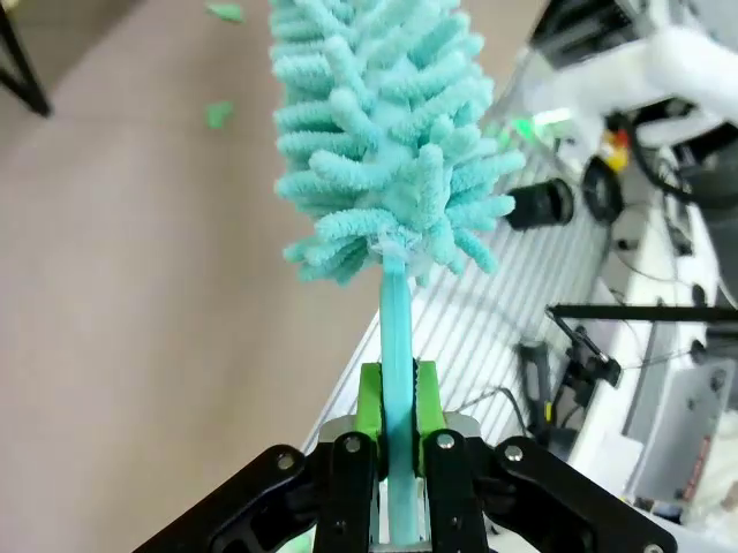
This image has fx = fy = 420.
| the point at (487,219) camera depth (centimeters) | 13.3 |
| the point at (210,476) z distance from camera (centimeters) | 34.3 |
| Euclidean distance the point at (518,112) to the point at (353,19) (centimeters) | 73.4 |
| viewer distance to the point at (518,112) (centimeters) | 73.1 |
| depth to the point at (403,386) (centimeters) | 12.6 |
| distance from camera to the point at (174,118) (centimeters) | 33.2 |
